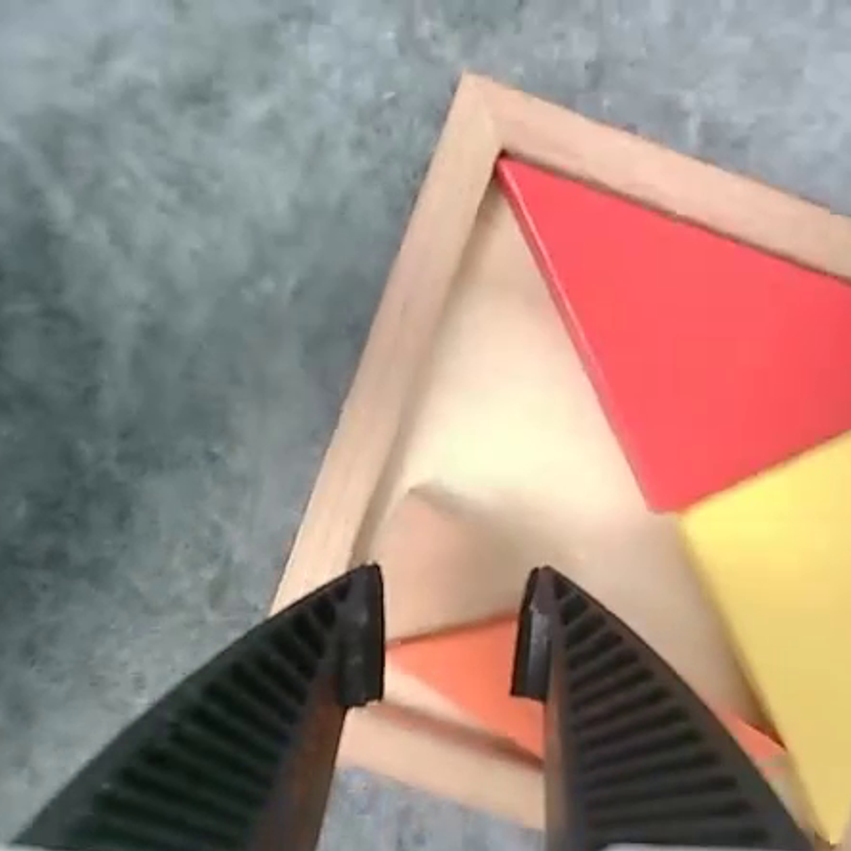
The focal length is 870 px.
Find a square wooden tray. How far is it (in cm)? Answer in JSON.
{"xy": [472, 401], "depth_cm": 15.6}
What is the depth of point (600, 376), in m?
0.15
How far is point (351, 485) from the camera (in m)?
0.15
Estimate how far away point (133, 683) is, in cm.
15.7
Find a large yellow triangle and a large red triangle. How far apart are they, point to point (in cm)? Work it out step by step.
Large yellow triangle: pixel (825, 554), depth ≈ 15.3 cm
Large red triangle: pixel (731, 355), depth ≈ 15.1 cm
Difference across the image ≈ 3.9 cm
Depth difference = 15.3 - 15.1 = 0.2 cm
Total distance = √(difference across the image² + depth difference²) = √(3.9² + 0.2²) = 3.9 cm
